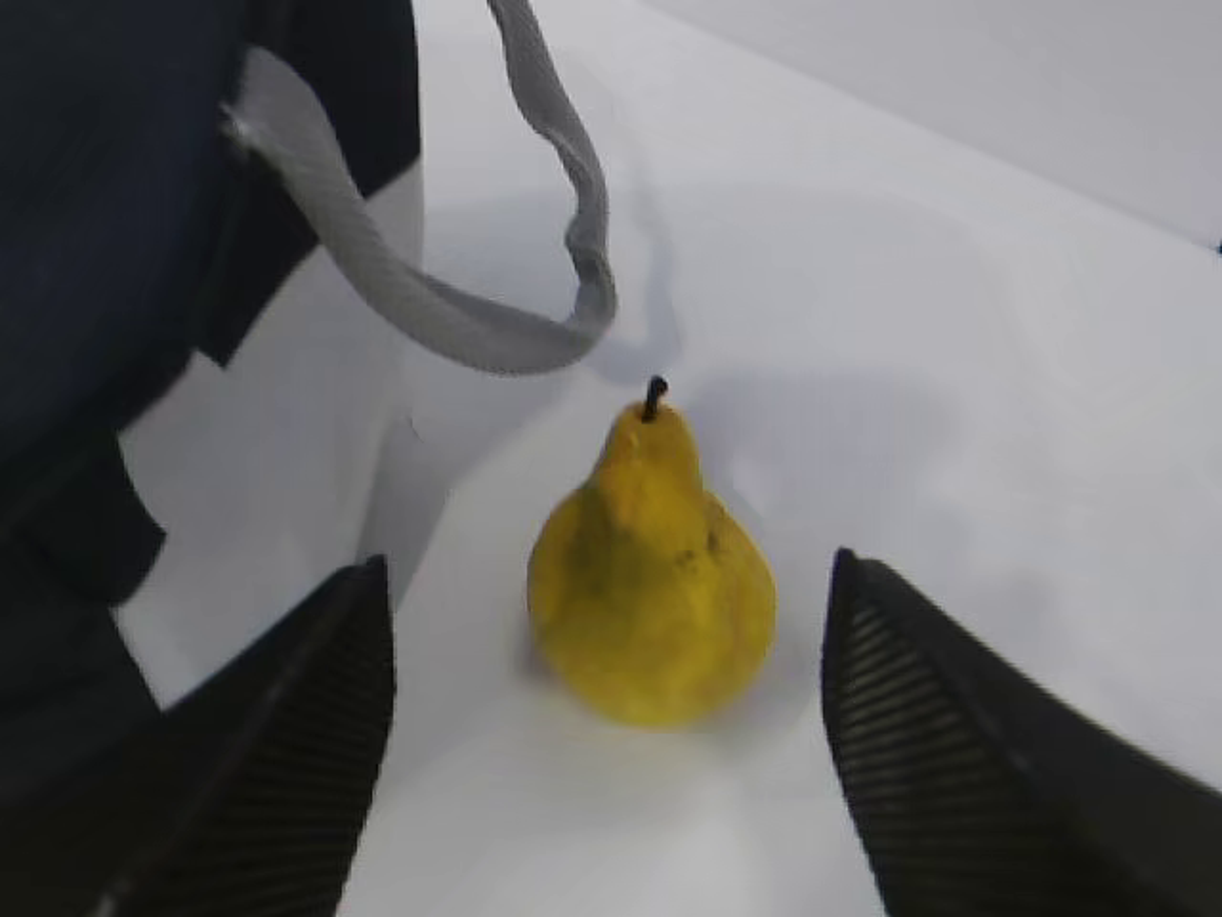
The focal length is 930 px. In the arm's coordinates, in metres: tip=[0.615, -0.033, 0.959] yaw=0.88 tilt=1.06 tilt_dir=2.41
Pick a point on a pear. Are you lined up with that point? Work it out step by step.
Pear: pixel (650, 583)
Going straight down, the gripper lands at: (557, 878)
Gap right in the picture ≈ 0.021 m
Gap up in the picture ≈ 0.058 m
Picture right, in the arm's axes = (cos(yaw), sin(yaw)) = (cos(0.88), sin(0.88)) = (0.637, 0.771)
Picture up, in the arm's axes = (-sin(yaw), cos(yaw)) = (-0.771, 0.637)
Move = gap right · picture right + gap up · picture up = 0.021 · (0.637, 0.771) + 0.058 · (-0.771, 0.637) = (-0.031, 0.053) m
Target = tip + move = (0.615, -0.033) + (-0.031, 0.053) = (0.584, 0.020) m
Length of the move = √((-0.031)² + 0.053²) = 0.061 m
Lined up (within 0.02 m)? 0.061 ≥ 0.02, so no
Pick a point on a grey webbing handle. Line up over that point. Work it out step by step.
Grey webbing handle: pixel (512, 341)
Going straight down, the gripper lands at: (557, 878)
Gap right in the picture ≈ -0.016 m
Gap up in the picture ≈ 0.083 m
Picture right, in the arm's axes = (cos(yaw), sin(yaw)) = (cos(0.88), sin(0.88)) = (0.637, 0.771)
Picture up, in the arm's axes = (-sin(yaw), cos(yaw)) = (-0.771, 0.637)
Move = gap right · picture right + gap up · picture up = -0.016 · (0.637, 0.771) + 0.083 · (-0.771, 0.637) = (-0.074, 0.041) m
Target = tip + move = (0.615, -0.033) + (-0.074, 0.041) = (0.541, 0.008) m
Length of the move = √((-0.074)² + 0.041²) = 0.085 m
Lined up before the move (within 0.02 m)? 0.085 ≥ 0.02, so no
